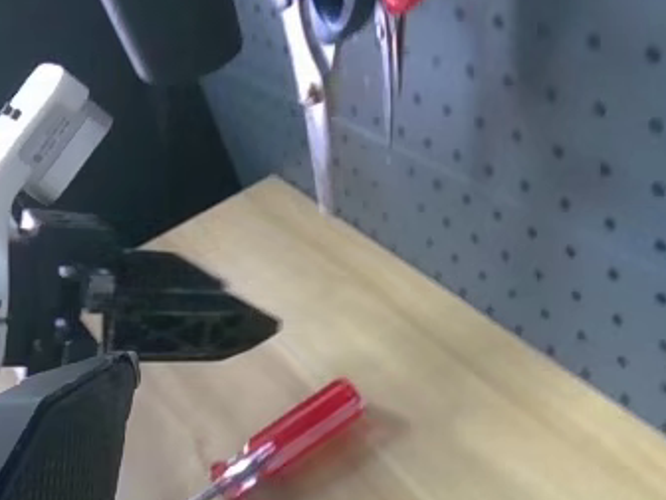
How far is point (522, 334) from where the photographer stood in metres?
0.411

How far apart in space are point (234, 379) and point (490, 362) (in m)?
0.152

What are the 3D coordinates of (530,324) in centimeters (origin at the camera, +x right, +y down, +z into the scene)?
(10.0, 3.8, 39.7)

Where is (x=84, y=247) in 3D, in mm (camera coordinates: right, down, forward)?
(-107, -1, 337)

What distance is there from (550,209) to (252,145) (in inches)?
15.29

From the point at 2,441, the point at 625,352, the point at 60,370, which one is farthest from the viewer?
the point at 625,352

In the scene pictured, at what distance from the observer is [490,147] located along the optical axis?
0.349 metres

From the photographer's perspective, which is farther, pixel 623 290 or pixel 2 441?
pixel 623 290

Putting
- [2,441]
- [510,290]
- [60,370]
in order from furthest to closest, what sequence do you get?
[510,290], [60,370], [2,441]

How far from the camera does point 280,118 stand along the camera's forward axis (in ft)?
1.926

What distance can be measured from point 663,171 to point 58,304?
0.241 meters

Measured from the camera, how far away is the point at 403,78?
387 millimetres

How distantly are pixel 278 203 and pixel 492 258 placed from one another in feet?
0.862

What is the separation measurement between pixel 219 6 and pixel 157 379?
225mm

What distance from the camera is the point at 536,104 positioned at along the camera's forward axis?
0.306 m

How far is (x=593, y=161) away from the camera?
29.3cm

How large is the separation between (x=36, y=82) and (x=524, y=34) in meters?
0.192

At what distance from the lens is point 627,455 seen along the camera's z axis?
337 mm

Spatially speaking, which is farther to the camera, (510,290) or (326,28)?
(510,290)

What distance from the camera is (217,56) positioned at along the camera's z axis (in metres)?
0.426

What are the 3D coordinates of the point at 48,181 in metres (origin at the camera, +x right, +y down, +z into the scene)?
(-0.119, -0.028, 0.331)

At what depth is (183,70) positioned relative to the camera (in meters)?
0.422

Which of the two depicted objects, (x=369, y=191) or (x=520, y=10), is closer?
(x=520, y=10)
